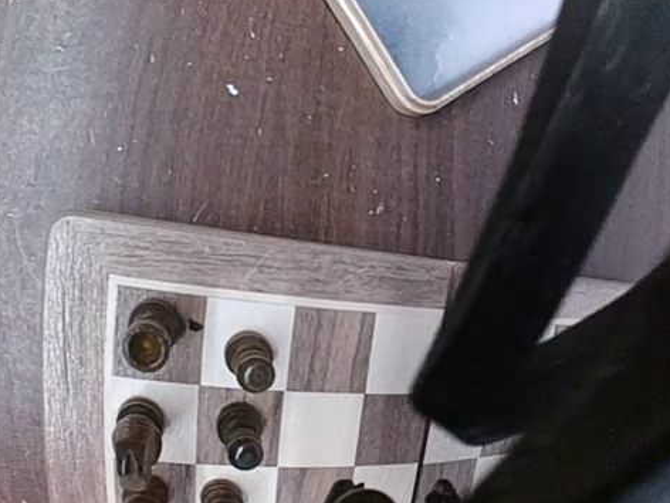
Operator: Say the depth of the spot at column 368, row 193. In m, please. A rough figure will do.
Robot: 0.19 metres.
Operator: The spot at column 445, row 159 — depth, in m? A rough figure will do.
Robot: 0.20 metres.
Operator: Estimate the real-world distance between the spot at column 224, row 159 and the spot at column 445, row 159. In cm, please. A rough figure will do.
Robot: 9 centimetres.
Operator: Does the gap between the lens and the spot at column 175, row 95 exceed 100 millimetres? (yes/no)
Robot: Yes.
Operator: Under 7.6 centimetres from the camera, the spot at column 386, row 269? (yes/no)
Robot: No.
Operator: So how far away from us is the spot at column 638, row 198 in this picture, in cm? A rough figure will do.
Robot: 24 centimetres.
